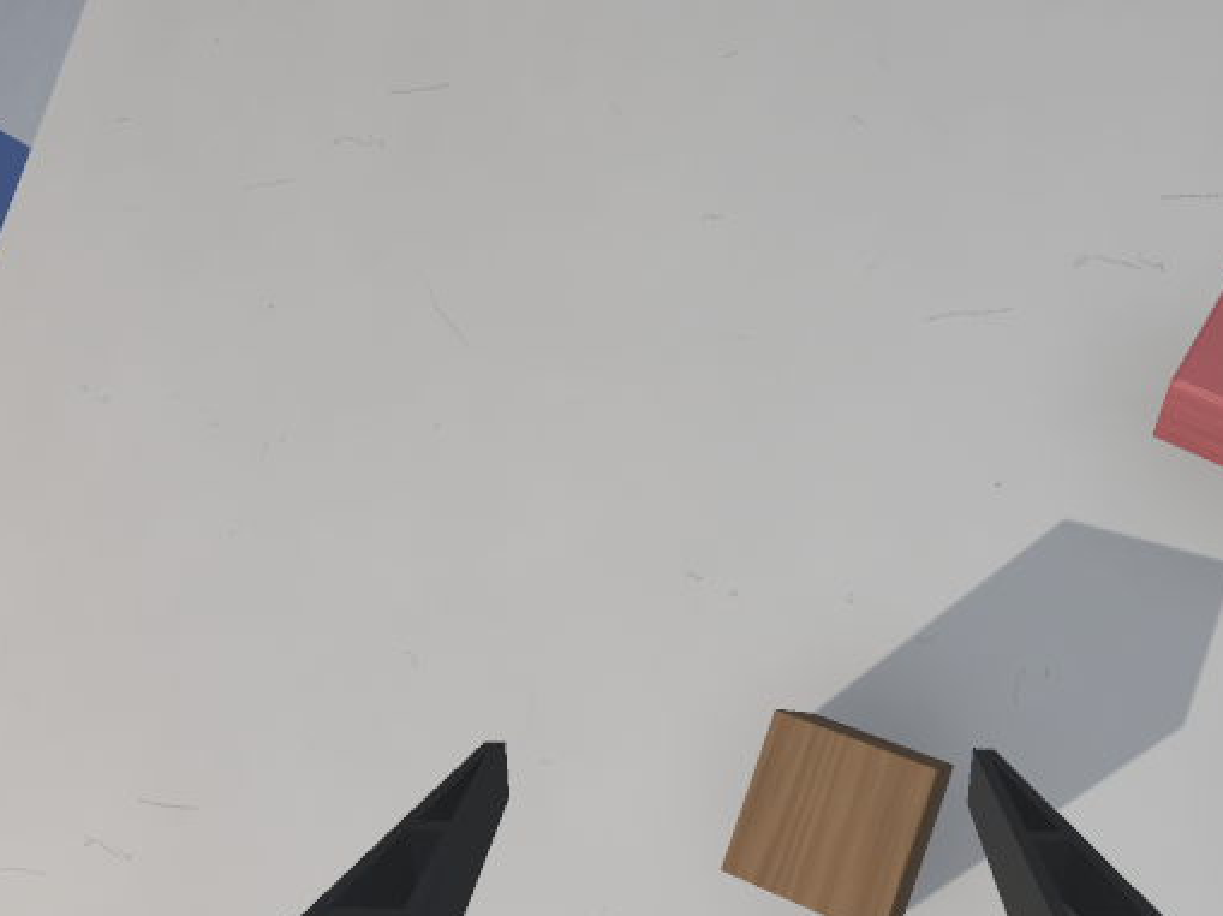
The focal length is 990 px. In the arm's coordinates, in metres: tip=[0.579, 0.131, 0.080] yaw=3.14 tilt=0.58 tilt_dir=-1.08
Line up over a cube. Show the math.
Cube: at (837, 821)
Spot straight below the gripper: (869, 758)
Gap right in the picture: about -0.007 m
Gap up in the picture: about -0.014 m
Picture right, in the arm's axes = (cos(yaw), sin(yaw)) = (cos(3.14), sin(3.14)) = (-1.000, 0.002)
Picture up, in the arm's axes = (-sin(yaw), cos(yaw)) = (-0.002, -1.000)
Move = gap right * picture right + gap up * picture up = -0.007 * (-1.000, 0.002) + (-0.014) * (-0.002, -1.000) = (0.007, 0.014) m
Goal = tip + move = (0.579, 0.131) + (0.007, 0.014) = (0.586, 0.145) m
Length of the move = sqrt(0.007^2 + 0.014^2) = 0.016 m
Already lined up (within 0.02 m)? 0.016 < 0.02, so yes
